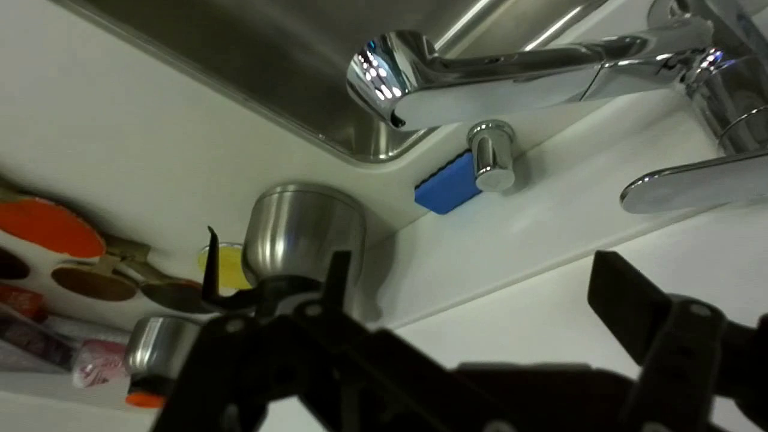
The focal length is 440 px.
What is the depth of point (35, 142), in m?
0.537
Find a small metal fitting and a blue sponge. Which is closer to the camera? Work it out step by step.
Small metal fitting: at (495, 156), depth ≈ 46.4 cm
Blue sponge: at (447, 182), depth ≈ 54.0 cm
Compare the depths: 46.4 < 54.0
Closer: small metal fitting
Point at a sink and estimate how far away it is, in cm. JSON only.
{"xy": [282, 54], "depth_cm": 54.1}
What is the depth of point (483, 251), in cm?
51.0
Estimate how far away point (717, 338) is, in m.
0.100
